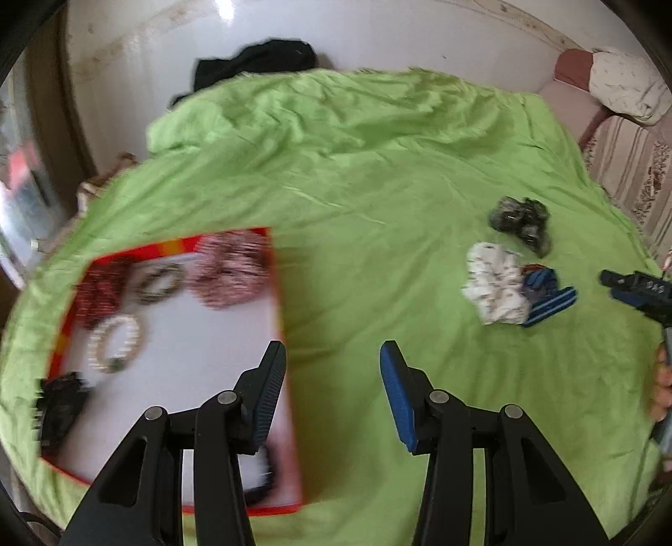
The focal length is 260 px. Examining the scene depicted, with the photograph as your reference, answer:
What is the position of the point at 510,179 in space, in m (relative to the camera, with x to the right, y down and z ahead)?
(0.368, -0.212, 0.419)

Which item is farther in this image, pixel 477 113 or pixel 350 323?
pixel 477 113

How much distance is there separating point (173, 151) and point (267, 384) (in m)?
0.616

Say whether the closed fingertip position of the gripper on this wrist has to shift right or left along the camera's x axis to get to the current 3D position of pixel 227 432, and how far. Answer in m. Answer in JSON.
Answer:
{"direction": "left", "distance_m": 0.031}

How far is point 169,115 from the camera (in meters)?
0.442

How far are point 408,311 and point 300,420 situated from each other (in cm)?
13.3

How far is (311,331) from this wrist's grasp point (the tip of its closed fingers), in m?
0.090

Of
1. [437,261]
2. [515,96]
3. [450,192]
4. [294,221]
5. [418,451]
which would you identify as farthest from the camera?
[515,96]

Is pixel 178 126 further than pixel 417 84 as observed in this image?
Yes

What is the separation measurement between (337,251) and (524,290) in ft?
0.720

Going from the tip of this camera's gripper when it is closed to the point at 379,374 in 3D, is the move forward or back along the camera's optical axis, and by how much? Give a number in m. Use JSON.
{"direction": "forward", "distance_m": 0.059}

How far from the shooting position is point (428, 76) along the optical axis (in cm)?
40.7

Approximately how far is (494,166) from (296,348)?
1.741 feet

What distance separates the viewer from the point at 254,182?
40.1 centimetres

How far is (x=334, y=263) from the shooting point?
27.2 centimetres

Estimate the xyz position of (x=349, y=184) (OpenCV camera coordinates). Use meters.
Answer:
(0.023, -0.147, 0.376)

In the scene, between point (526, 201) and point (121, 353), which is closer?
point (121, 353)

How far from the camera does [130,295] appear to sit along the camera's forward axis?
0.739 ft

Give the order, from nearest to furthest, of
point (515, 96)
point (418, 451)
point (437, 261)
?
point (418, 451), point (437, 261), point (515, 96)

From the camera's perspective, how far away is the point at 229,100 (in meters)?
0.433

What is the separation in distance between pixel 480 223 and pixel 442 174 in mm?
146

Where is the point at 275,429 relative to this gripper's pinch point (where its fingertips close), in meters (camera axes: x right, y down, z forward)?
(-0.041, 0.069, 0.025)

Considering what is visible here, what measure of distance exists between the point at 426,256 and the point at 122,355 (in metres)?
0.332

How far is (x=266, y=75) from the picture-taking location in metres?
0.445

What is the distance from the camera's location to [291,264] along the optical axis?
27.4cm

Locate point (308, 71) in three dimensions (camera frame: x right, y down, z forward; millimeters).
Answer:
(-68, -537, 499)

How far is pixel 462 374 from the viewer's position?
184mm
